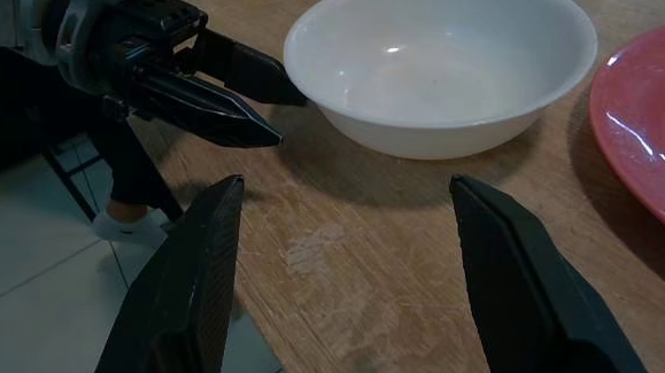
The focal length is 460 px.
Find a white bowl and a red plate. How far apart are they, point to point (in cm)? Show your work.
White bowl: pixel (426, 63), depth ~ 28.0 cm
Red plate: pixel (627, 90), depth ~ 21.5 cm
Gap across the image ~ 8.0 cm
Depth gap = 28.0 - 21.5 = 6.5 cm
Total distance = sqrt(gap across the image**2 + depth gap**2) = sqrt(8.0**2 + 6.5**2) = 10.3 cm
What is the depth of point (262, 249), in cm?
20.5
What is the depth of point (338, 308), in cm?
17.7
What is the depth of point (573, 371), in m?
0.064
